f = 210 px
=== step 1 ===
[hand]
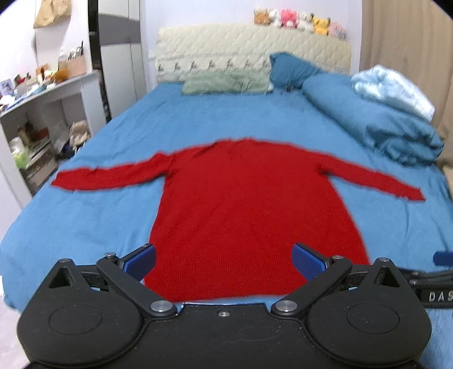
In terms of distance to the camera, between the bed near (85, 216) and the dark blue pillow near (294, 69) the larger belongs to the dark blue pillow.
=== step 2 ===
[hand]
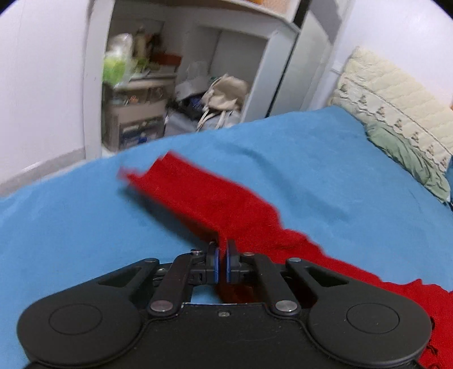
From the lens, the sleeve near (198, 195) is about 17.4 cm away.
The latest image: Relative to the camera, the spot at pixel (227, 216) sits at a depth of 16.4 cm.
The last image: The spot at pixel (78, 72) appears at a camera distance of 47.2 cm.
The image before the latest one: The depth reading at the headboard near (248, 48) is 138.7 cm.
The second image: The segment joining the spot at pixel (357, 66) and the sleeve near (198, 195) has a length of 147.7 cm.
